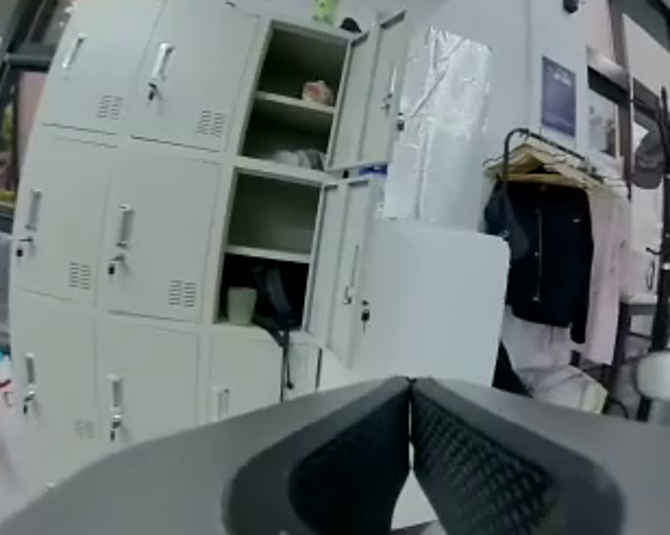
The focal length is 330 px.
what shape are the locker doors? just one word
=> rectangular
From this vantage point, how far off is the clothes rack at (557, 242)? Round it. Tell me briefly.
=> The depth is 128 cm.
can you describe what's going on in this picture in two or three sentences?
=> a gripper is in front of a bank of pale lockers, and two of the locker doors are open with a few things on the shelves inside. to the right there's a rack with hangers and some clothes, including a dark jacket and something light pink. a white panel and some shiny silvery material stand between the lockers and the clothes.
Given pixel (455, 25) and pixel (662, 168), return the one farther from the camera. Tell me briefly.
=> Looks like pixel (455, 25).
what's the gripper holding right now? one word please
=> nothing
